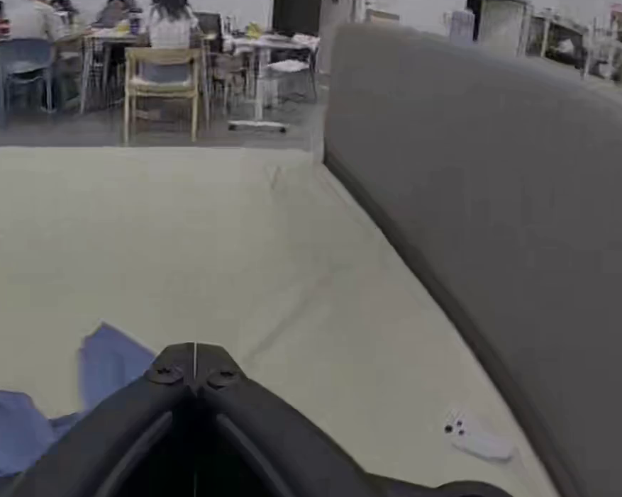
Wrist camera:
I need to know which of the point at (340, 412) and the point at (68, 82) is farther from the camera.
point at (68, 82)

the depth at the point at (495, 366) (m)? Roughly is fine. Number only.
0.7

What's the depth of the point at (135, 154) in this frame (m)? Roughly is fine. Number only.
1.3

From the camera, how far is the point at (27, 354) (m)? Roughly is fine. Number only.
0.5

Which sits closer to the camera, the point at (1, 137) or the point at (184, 171), in this frame?
point at (184, 171)

